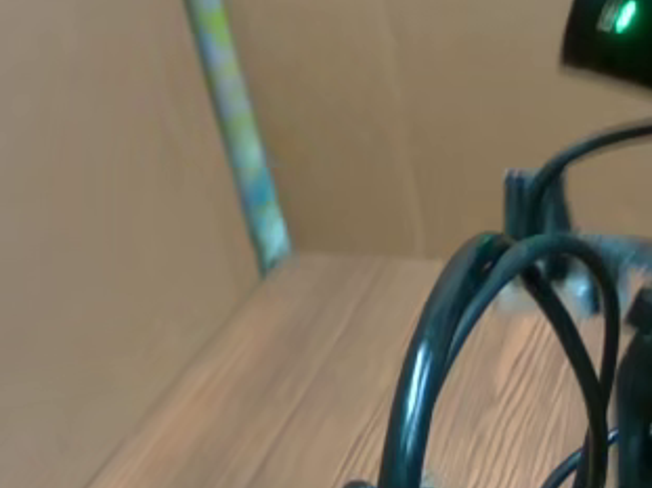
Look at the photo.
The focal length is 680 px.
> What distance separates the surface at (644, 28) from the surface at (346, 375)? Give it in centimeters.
The distance separating the surface at (644, 28) and the surface at (346, 375) is roughly 61.5 cm.
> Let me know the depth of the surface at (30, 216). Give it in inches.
Looking through the camera, the surface at (30, 216) is about 25.4 in away.
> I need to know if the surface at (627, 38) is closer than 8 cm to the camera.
Nope.
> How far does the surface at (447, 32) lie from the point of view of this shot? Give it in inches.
Measured from the camera, the surface at (447, 32) is 30.1 in away.
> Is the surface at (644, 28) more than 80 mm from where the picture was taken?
Yep.
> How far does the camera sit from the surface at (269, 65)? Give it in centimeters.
Relative to the camera, the surface at (269, 65) sits at a depth of 88.7 cm.
